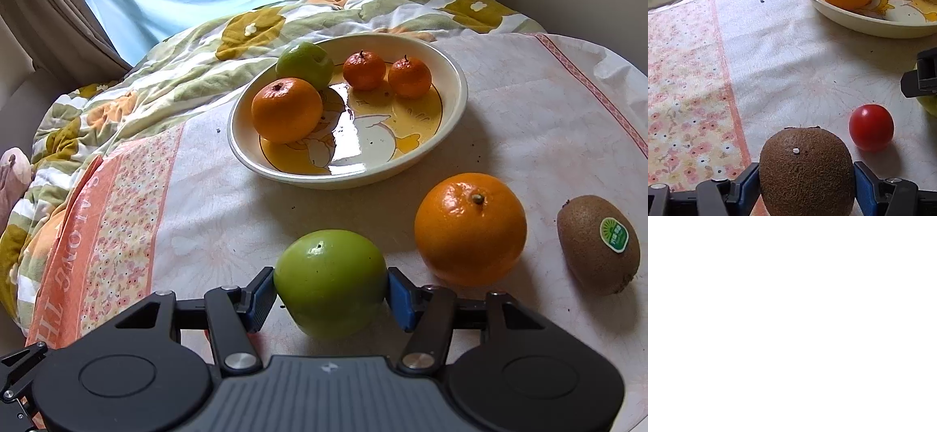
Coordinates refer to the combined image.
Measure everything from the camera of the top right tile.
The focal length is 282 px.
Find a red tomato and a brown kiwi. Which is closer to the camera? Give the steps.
Red tomato: pixel (871, 121), depth ~ 18.5 cm
Brown kiwi: pixel (807, 185), depth ~ 11.9 cm
Depths: 11.9 < 18.5
Closer: brown kiwi
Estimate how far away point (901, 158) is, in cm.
19.4
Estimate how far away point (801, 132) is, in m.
0.136
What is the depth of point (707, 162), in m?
0.195
